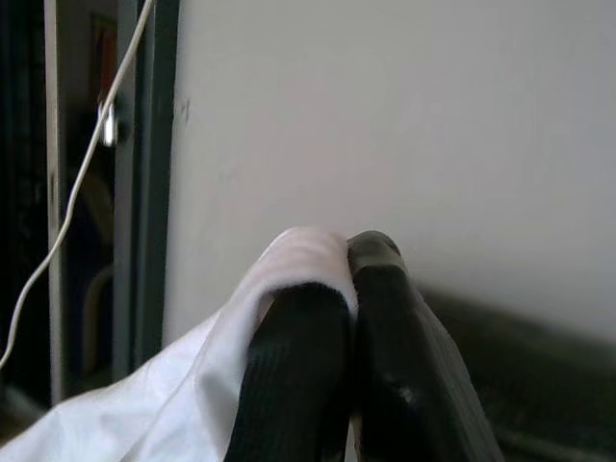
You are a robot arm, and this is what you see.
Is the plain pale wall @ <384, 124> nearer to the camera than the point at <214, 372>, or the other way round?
The point at <214, 372>
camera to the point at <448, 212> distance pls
Roughly 48.3 cm
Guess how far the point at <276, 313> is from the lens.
Roughly 6.2 cm
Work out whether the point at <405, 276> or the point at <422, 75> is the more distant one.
The point at <422, 75>
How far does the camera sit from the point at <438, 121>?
Roughly 47.4 cm
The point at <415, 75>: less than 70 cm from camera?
Yes
